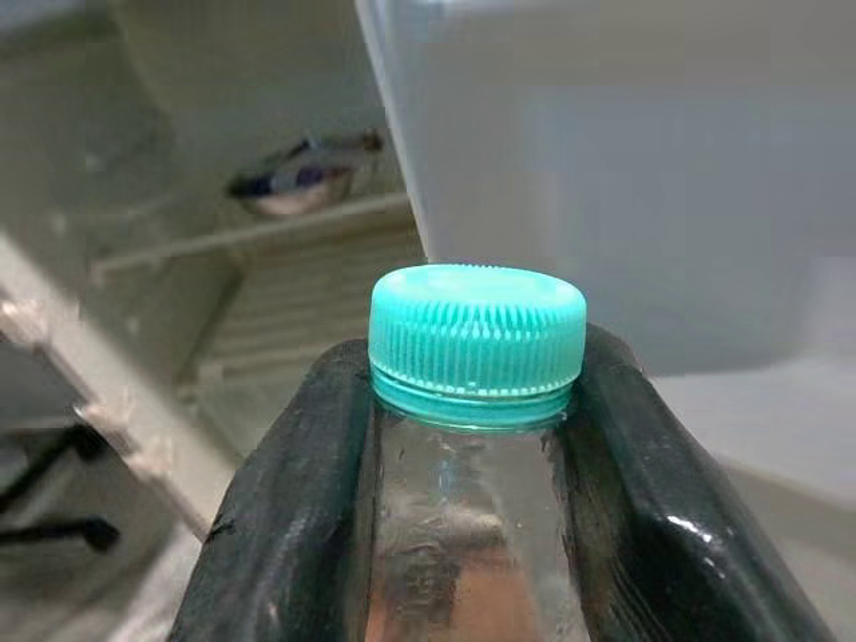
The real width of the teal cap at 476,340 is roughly three centimetres.
